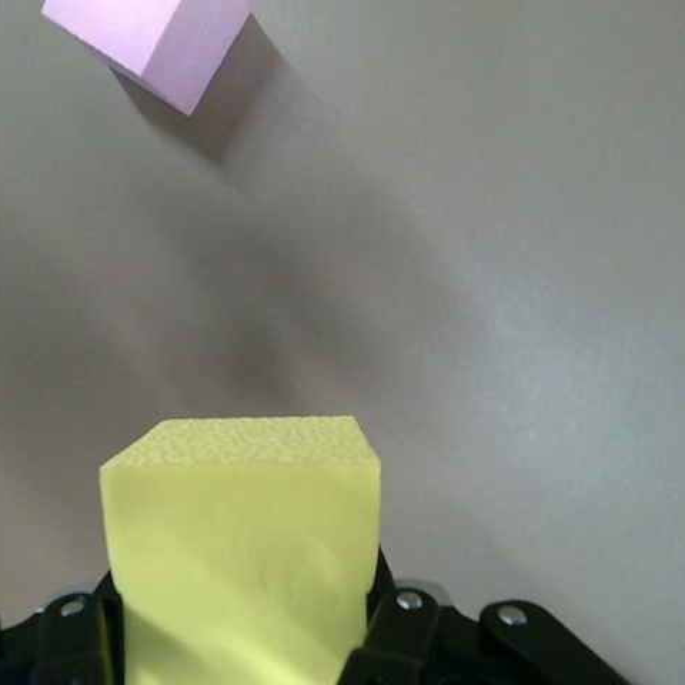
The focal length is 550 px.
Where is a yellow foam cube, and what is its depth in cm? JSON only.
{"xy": [243, 520], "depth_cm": 11.2}
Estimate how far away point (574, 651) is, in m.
0.10
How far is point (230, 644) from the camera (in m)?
0.12
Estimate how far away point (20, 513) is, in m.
0.35
